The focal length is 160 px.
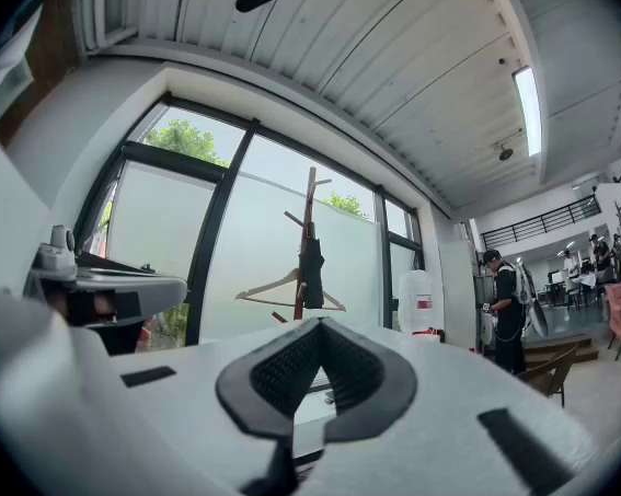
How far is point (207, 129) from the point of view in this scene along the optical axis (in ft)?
3.832

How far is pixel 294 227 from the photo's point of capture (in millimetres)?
1349

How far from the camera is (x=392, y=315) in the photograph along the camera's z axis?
1.578 m

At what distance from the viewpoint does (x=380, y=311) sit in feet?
5.259

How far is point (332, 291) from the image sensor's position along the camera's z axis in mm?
1393

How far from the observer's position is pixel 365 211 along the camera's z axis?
6.224 ft

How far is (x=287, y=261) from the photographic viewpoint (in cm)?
126.1

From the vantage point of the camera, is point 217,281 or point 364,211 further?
point 364,211

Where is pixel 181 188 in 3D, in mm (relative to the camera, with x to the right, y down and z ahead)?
(-928, -407, 979)

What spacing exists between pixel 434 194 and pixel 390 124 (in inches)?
57.00

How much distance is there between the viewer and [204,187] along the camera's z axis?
1.060 m

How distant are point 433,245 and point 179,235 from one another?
9.455 feet

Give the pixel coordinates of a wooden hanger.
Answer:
[280,287]

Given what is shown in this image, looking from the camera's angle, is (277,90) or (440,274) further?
(440,274)

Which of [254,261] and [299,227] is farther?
[299,227]

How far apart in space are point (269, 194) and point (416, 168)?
2.080m

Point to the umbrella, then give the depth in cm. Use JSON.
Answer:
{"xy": [310, 270], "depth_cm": 57.2}

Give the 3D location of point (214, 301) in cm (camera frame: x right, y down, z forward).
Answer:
(-61.2, 34.4, 95.9)

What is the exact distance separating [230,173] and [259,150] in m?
0.472
